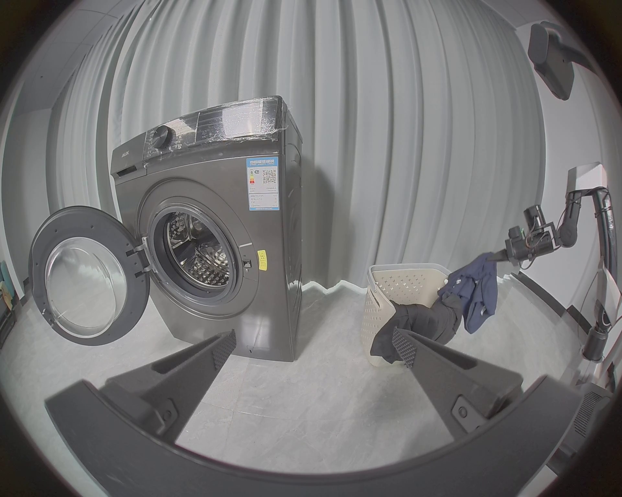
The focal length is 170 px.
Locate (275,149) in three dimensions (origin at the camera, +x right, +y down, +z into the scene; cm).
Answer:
(-6.8, -19.6, 30.1)

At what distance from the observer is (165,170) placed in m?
0.32

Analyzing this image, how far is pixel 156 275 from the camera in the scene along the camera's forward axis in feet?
1.54

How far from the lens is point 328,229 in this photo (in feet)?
2.98

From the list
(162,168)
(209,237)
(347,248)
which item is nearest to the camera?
(162,168)

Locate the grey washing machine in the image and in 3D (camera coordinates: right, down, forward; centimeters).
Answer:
(214, 226), at (-23.6, -5.4, 38.0)

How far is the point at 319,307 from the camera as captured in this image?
0.93 meters

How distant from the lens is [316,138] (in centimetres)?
77.7

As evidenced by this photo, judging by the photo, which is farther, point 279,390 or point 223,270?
point 223,270

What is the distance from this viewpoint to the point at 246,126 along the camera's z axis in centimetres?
27.6

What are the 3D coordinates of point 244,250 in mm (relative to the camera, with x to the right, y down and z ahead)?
(-165, 6, 402)

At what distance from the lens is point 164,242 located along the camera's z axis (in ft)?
1.54

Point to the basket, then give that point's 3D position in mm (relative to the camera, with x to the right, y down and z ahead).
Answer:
[405,288], at (434, 185, 698)

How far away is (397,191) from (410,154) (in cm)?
21.1

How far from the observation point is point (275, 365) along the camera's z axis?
0.60 m

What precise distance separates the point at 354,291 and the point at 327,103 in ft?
3.57

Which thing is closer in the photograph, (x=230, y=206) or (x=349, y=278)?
(x=230, y=206)

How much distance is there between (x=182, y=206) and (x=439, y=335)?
830mm

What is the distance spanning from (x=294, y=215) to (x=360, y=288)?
750 millimetres
